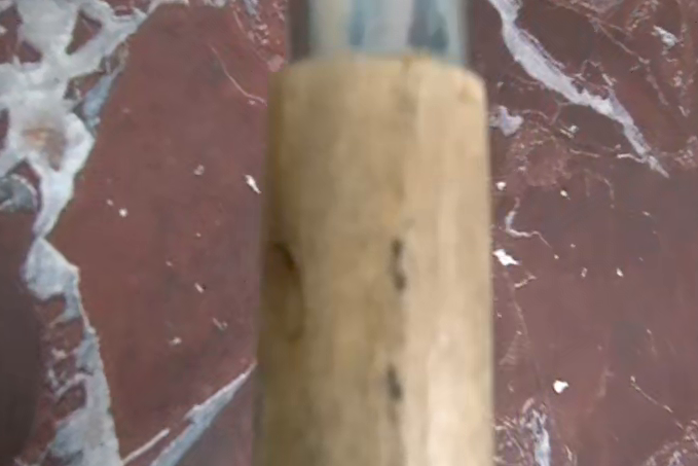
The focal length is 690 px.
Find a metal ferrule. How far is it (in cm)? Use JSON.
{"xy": [376, 3], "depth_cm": 5.8}
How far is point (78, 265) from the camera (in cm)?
14.6
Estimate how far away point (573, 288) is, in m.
0.226
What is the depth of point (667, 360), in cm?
24.3
